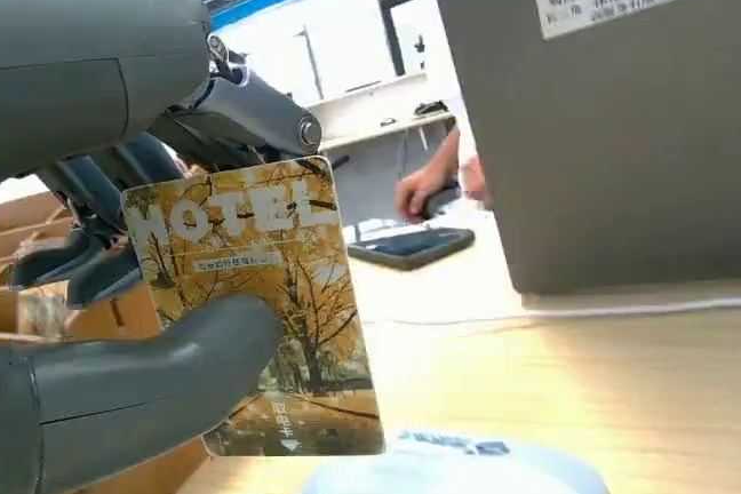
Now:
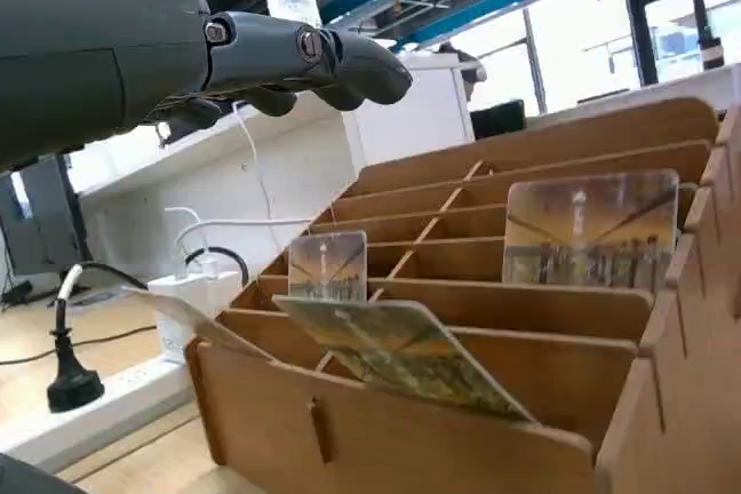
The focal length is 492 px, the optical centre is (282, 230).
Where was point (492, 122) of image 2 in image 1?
hidden
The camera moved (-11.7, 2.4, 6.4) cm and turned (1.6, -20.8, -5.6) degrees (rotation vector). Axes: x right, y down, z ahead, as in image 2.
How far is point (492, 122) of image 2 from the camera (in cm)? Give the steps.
Match in image 1: hidden, so can't triangulate
Estimated depth ≈ 253.3 cm
